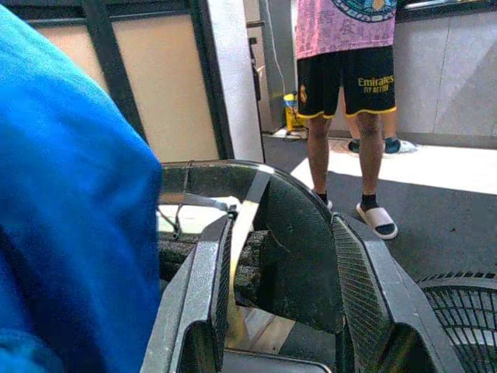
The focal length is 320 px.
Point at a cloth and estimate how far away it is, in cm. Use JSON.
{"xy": [330, 25], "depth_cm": 98.6}
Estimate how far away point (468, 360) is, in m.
0.35
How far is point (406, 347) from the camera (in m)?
0.07
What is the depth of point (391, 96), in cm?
106.5
